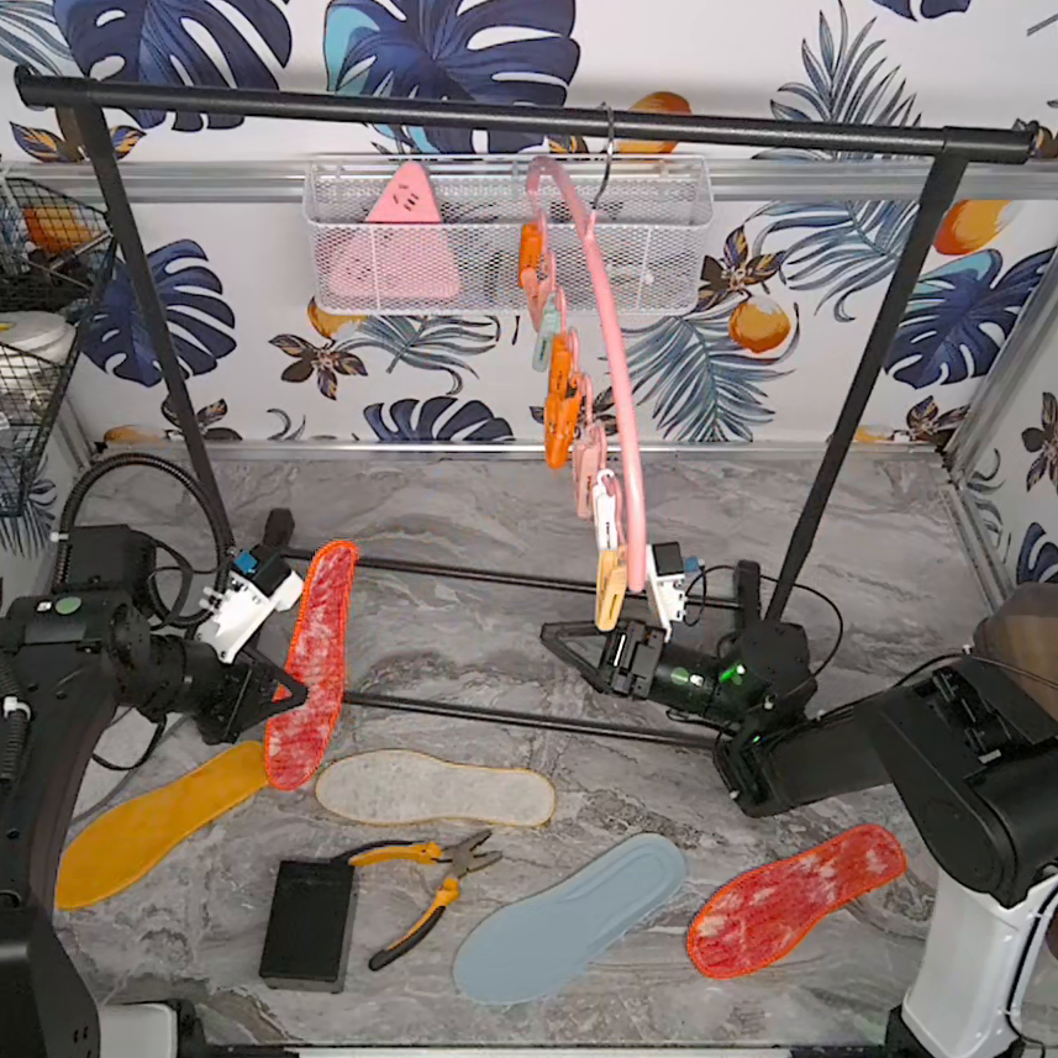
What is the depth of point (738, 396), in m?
1.227
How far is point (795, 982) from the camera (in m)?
0.826
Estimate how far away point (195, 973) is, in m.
0.829
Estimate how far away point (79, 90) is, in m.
0.588
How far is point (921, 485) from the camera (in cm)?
120.4
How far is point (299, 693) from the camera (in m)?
0.795
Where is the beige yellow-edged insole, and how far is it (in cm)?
(374, 788), 93.0 cm
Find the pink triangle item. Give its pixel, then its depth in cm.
(393, 256), 89.7 cm
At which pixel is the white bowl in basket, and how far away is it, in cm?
(5, 359), 81.3 cm
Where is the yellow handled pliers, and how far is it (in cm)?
(466, 854), 88.4 cm
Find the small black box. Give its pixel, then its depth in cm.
(304, 946), 80.8 cm
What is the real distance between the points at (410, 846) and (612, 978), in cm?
22.0
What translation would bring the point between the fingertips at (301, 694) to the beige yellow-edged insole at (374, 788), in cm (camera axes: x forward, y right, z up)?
12.6, 5.0, -11.4
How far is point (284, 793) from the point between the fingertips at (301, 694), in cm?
17.9
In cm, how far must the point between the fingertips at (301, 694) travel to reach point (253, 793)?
19.1
